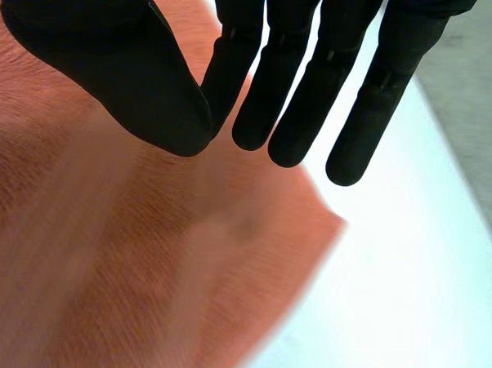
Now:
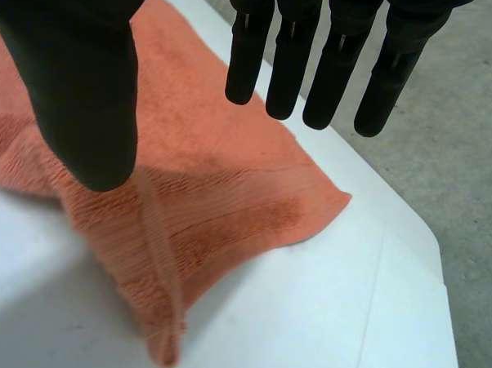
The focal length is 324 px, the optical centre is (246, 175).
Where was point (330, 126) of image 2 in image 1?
[445, 140]
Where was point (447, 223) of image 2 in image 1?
out of view
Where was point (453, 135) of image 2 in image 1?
out of view
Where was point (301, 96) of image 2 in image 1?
[423, 95]
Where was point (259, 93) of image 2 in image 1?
hidden
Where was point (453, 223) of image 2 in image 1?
out of view
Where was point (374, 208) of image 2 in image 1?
[465, 251]
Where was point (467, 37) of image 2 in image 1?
out of view
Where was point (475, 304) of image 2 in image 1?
out of view
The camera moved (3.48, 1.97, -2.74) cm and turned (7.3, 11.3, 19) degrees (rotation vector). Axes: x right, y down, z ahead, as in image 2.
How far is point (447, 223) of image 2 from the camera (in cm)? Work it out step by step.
In image 1: out of view, so can't triangulate
Depth by eye ≈ 60.6 cm
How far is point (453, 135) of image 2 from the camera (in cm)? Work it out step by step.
In image 1: out of view, so can't triangulate
Depth by eye ≈ 55.9 cm
